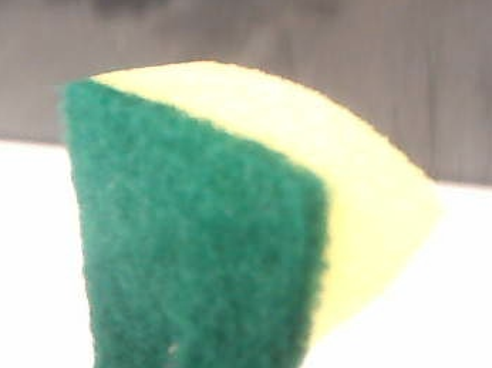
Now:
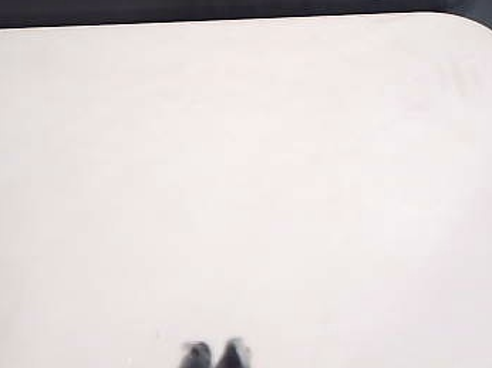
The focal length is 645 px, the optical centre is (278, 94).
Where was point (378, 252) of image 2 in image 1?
out of view
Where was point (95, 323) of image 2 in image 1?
out of view
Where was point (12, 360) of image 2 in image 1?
out of view
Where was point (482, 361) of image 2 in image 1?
out of view
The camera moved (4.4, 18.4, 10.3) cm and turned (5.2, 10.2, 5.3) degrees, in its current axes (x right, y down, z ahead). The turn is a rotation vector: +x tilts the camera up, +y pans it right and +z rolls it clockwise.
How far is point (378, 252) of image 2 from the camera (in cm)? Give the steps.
In image 1: out of view, so can't triangulate
Depth by eye: about 29.9 cm
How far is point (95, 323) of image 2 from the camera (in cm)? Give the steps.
In image 1: out of view, so can't triangulate
Depth by eye: about 28.1 cm
